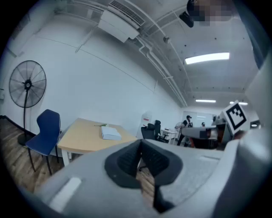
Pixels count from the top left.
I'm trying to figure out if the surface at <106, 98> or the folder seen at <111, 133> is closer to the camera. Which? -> folder seen at <111, 133>
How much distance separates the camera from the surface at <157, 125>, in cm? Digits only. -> 261.1
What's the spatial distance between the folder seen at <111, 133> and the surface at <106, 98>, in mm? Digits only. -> 904
